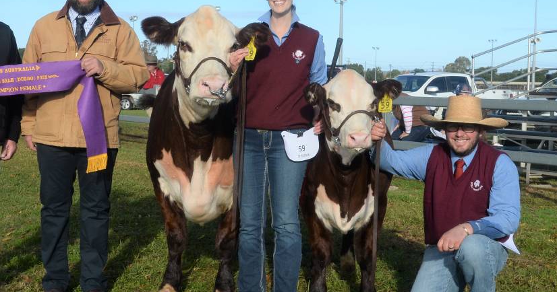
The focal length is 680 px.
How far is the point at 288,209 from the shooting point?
14.1 ft

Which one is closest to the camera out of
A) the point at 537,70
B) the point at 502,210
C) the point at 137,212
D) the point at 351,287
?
the point at 502,210

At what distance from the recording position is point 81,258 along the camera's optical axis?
4.80 meters

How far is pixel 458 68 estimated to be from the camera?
47.9 meters

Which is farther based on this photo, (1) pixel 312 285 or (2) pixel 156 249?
(2) pixel 156 249

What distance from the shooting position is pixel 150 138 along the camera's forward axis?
5229 mm

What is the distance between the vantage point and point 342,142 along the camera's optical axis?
434 centimetres

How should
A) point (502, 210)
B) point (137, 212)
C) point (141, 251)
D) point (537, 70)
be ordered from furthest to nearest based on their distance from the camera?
point (537, 70), point (137, 212), point (141, 251), point (502, 210)

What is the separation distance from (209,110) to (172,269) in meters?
1.31

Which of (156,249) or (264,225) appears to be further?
(156,249)

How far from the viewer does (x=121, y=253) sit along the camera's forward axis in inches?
243

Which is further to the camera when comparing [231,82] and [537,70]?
[537,70]

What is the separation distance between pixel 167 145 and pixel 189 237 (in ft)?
6.80

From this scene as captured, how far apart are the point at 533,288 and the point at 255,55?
8.88 feet

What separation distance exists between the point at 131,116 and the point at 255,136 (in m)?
10.3

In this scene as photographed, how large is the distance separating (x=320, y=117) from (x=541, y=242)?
3090 mm

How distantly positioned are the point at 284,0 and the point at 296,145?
36.9 inches

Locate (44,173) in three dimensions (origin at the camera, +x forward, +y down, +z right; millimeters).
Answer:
(4637, 189, -1610)

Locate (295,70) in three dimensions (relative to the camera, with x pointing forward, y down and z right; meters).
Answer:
(4.34, -0.48, 0.10)

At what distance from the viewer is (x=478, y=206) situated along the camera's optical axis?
4245 millimetres

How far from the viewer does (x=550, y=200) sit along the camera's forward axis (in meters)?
9.58

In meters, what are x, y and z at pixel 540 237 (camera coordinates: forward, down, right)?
(6.76, 0.90, 2.55)

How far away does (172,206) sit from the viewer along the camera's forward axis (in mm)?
5124
